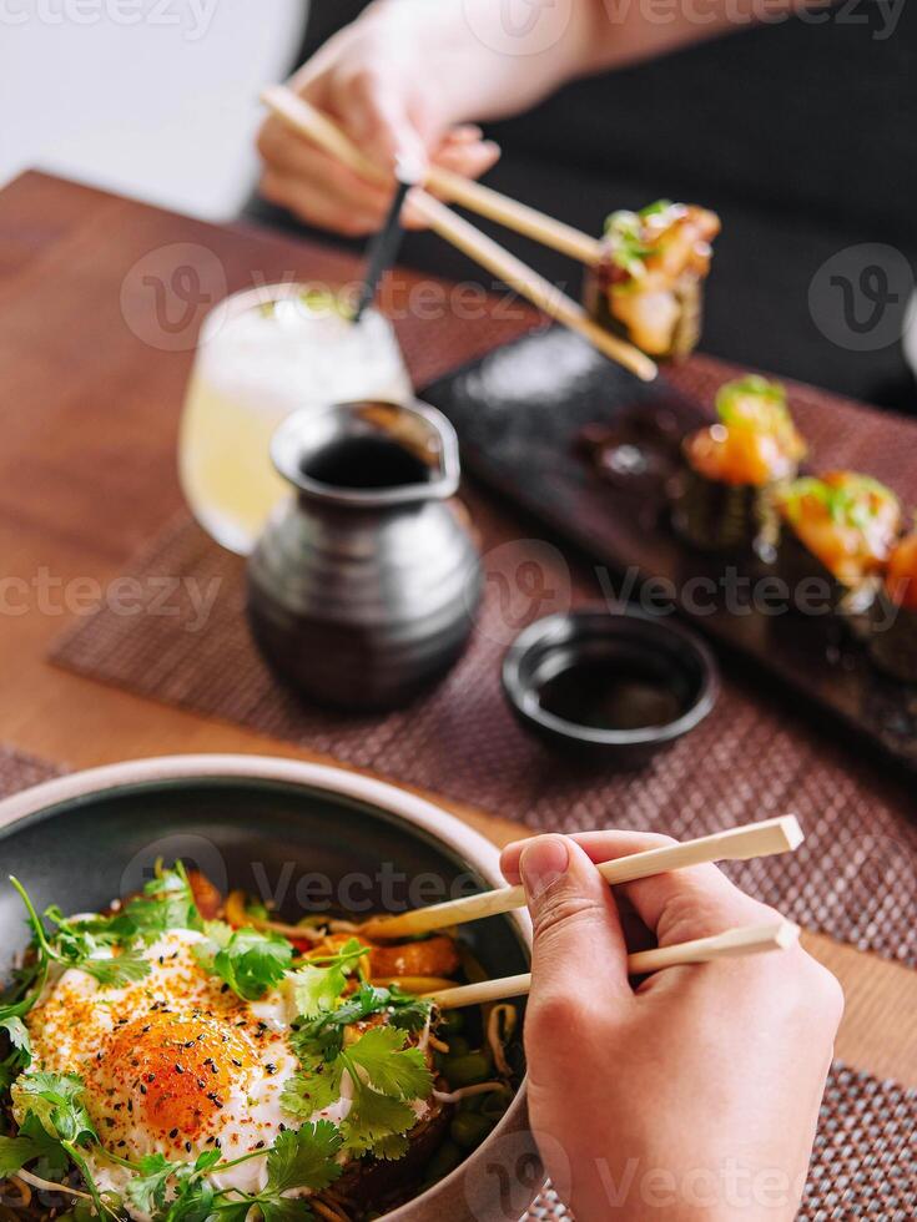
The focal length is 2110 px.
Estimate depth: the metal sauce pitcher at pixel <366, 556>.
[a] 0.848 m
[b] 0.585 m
[a] 0.848 m
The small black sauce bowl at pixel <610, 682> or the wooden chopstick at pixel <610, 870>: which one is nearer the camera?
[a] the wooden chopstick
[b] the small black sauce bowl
[a] the wooden chopstick
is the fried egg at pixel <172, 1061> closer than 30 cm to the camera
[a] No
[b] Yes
[a] No
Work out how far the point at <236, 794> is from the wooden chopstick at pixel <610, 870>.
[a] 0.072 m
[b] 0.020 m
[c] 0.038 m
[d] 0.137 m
[d] 0.137 m
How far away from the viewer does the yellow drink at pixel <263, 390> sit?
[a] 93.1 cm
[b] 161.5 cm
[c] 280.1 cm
[a] 93.1 cm
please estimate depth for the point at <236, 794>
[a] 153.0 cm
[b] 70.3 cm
[b] 70.3 cm
